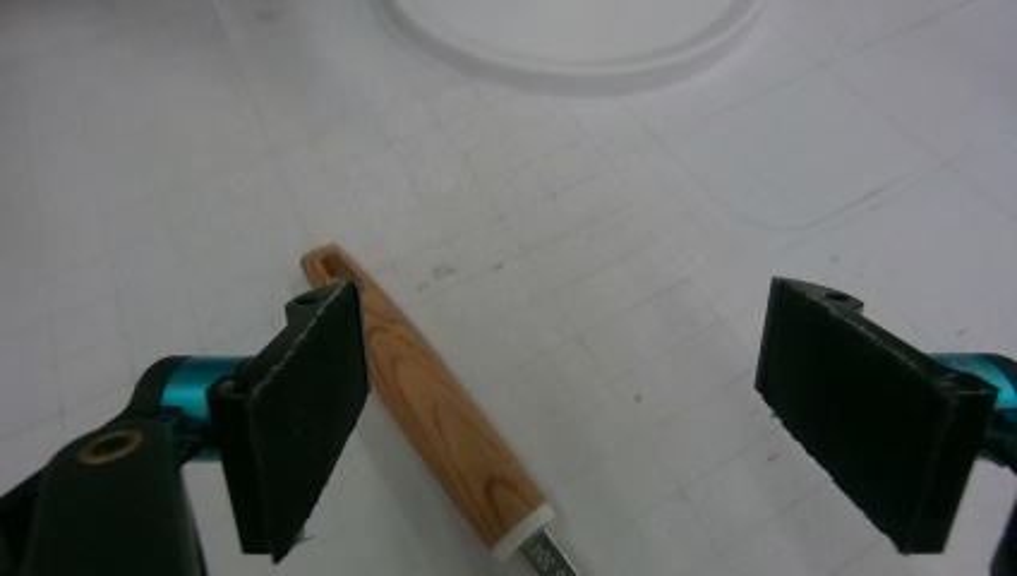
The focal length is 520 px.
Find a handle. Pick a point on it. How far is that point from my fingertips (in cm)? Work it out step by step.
Where the fingertips would meet: pixel (549, 317), depth ≈ 11.2 cm
Handle: pixel (437, 406), depth ≈ 15.0 cm
Forward = object depth - fingertip depth = 15.0 - 11.2 = 3.8 cm
Right of the fingertips ≈ -2.9 cm
Down from the fingertips ≈ 2.8 cm
Distance = √(forward² + right² + down²) = √(3.8² + (-2.9)² + 2.8²) = 5.5 cm
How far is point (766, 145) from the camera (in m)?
0.23
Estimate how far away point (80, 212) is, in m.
0.21
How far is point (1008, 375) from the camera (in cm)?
7.1
